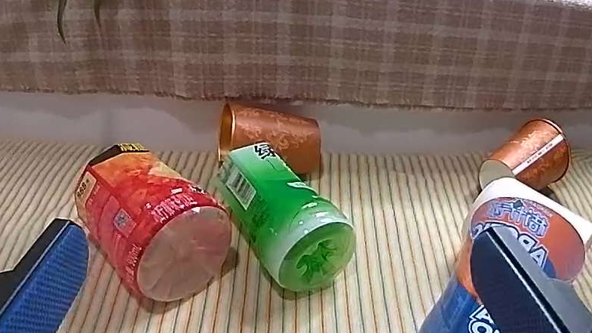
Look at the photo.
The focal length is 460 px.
### Suppose the image is rotated so its left edge becomes the top edge. Would the red cup @ (152, 230) be above or below the green cup @ (285, 222)?
above

### If a robot used the red cup @ (152, 230)'s position as its estimate of where the green cup @ (285, 222) is, which way would that estimate be off in the image, left or right?
left

